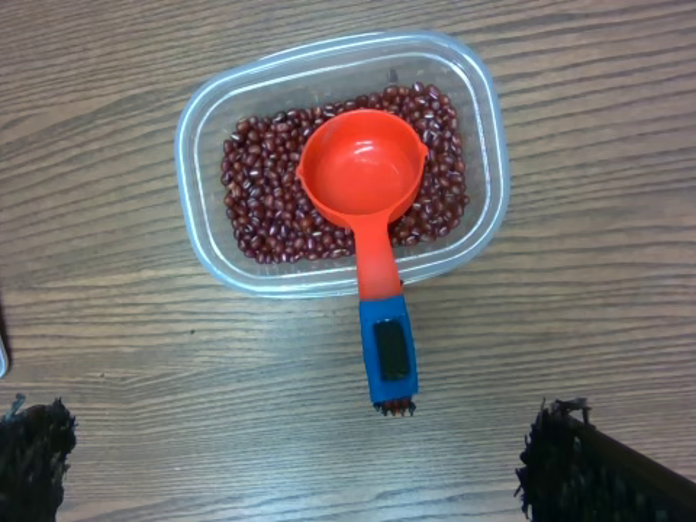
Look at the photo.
**For this image, is the camera closer to the surface at 445,250 or not, when compared with the surface at 344,464? (yes/no)**
yes

**How long would a straight line from the surface at 458,180 to the surface at 445,250 be?**
approx. 4.9 cm

**How far does the surface at 374,150 sit from the surface at 640,280?**
approx. 17.7 cm

**How far are the surface at 628,65 and the surface at 344,464 from each other?**
approx. 30.0 cm

**Camera distance of the surface at 458,180?**
approx. 25.9 cm

**is the surface at 640,280 further away than 60 cm from cam
(yes/no)**
no

